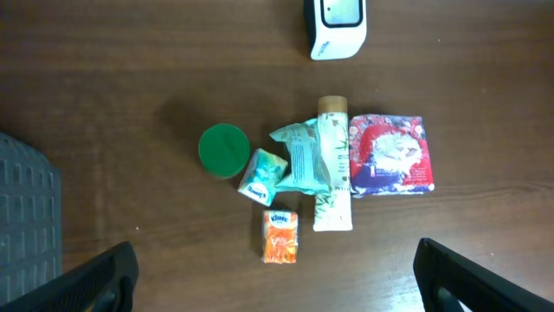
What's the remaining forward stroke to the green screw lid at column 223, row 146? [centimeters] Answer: 26.0
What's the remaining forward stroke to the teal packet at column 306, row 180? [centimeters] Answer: 28.2
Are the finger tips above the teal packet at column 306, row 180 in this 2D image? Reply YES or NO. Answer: NO
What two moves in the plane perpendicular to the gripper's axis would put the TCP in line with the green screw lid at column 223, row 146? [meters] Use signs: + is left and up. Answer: (+0.070, -0.075)
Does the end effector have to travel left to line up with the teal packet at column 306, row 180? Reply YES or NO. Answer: NO
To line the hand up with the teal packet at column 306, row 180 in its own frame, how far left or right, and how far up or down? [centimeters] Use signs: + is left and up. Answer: (-4.1, -13.9)
